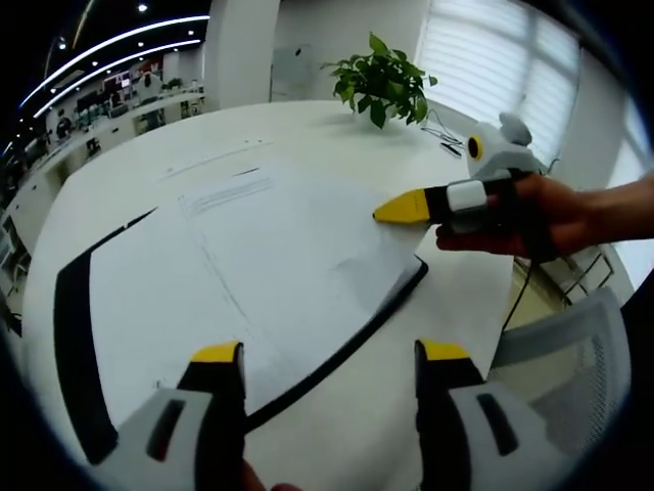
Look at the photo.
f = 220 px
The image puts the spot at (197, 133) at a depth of 51.7 cm.
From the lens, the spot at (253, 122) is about 61.2 cm away.
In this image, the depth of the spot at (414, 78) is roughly 57.2 cm.
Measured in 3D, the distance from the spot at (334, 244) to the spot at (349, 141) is 42.2 cm.
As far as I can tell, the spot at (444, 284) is 23.3 cm from the camera.
